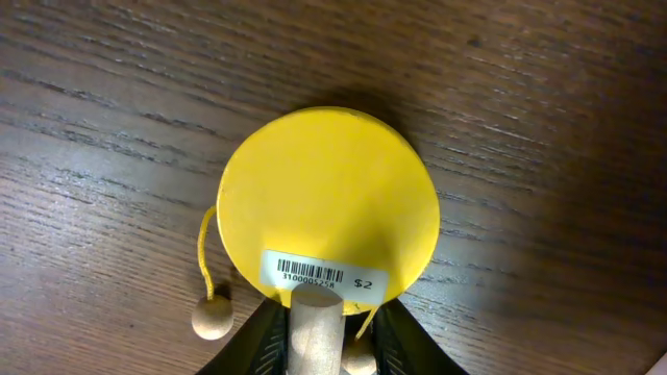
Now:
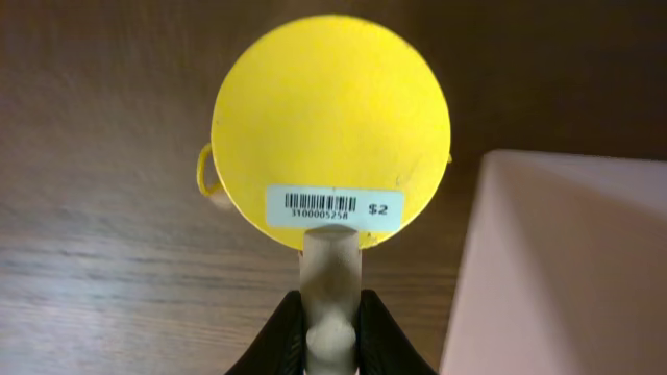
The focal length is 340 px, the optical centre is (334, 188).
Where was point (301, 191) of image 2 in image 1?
moved
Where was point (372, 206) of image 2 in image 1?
moved
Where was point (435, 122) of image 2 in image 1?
moved
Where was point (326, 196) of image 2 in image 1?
moved
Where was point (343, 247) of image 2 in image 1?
moved
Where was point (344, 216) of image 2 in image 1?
moved
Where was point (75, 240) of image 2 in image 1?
[39, 52]
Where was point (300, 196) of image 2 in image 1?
moved
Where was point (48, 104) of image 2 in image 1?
out of view
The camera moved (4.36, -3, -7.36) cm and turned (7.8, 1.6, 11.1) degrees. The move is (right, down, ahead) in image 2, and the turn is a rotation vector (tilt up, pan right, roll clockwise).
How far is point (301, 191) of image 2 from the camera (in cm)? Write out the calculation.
In image 1: it moved, so can't triangulate
Estimated depth ≈ 6.9 cm
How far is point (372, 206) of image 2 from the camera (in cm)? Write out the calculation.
In image 1: it moved, so can't triangulate
Estimated depth ≈ 7.0 cm
